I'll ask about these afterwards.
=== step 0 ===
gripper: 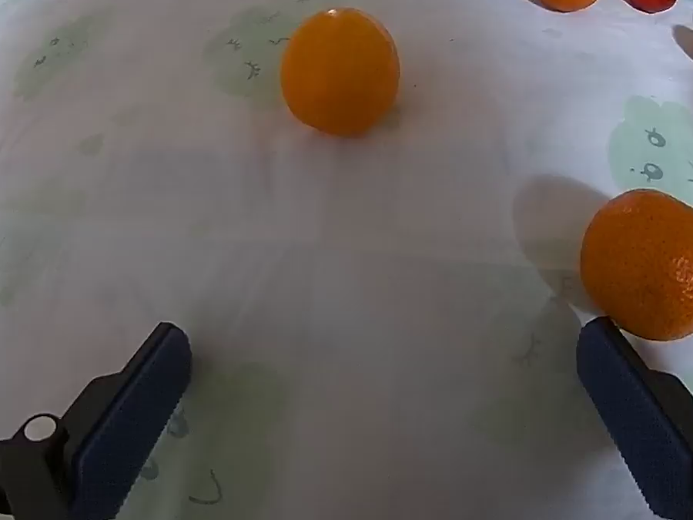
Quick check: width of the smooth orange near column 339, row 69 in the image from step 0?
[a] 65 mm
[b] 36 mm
b
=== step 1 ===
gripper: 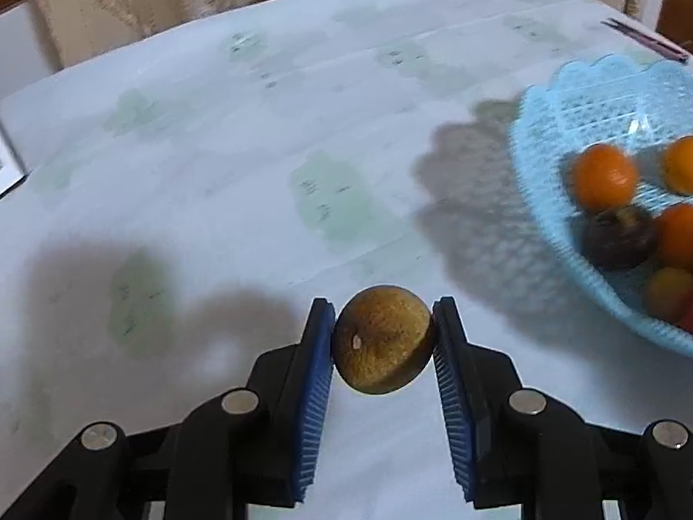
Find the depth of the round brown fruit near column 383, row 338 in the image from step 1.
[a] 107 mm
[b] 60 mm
a
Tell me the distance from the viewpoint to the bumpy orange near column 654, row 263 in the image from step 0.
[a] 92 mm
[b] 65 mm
a
